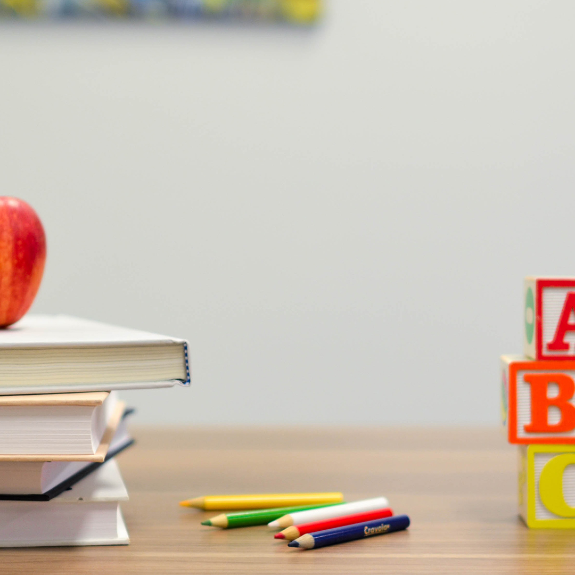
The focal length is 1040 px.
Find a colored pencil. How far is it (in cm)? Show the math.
Location: (260, 499)
Edge pixels: (181, 503), (342, 497)
Size in the image = sqrt((342 - 181)^2 + (503 - 497)^2) = 161 px
Real size: about 8.7 cm
Depth = focal length * real size / size in the image = 1040 * 8.7 / 161 = 56.2 cm
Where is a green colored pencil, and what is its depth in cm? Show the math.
Location: (255, 517)
Edge pixels: (202, 524), (336, 503)
Size in the image = sqrt((336 - 202)^2 + (524 - 503)^2) = 136 px
Real size: about 6.9 cm
Depth = focal length * real size / size in the image = 1040 * 6.9 / 136 = 52.8 cm
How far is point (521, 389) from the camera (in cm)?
54.5
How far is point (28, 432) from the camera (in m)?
0.499
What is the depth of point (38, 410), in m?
0.499
